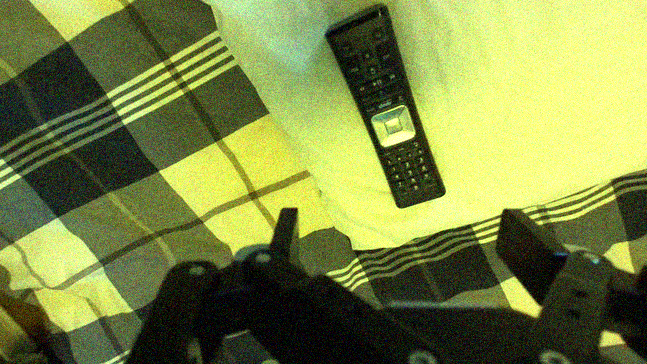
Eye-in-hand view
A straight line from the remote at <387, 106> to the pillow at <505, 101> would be one hundred millimetres long.
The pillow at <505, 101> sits three hundred fifteen millimetres from the camera.
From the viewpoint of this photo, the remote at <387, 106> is three hundred fifteen millimetres away.
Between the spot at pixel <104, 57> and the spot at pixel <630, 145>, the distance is five hundred thirteen millimetres.
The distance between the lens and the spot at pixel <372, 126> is three hundred twenty-five millimetres.
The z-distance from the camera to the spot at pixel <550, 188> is three hundred fifty-nine millimetres.
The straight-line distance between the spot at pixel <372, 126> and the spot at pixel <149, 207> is two hundred ninety-six millimetres.
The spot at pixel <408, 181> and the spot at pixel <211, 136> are two hundred twenty-four millimetres apart.
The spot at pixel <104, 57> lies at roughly three hundred eighty-eight millimetres from the camera.
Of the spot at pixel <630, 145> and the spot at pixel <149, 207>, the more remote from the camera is the spot at pixel <149, 207>.
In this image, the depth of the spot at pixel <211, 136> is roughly four hundred eighteen millimetres.
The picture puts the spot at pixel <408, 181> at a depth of three hundred fifty-two millimetres.
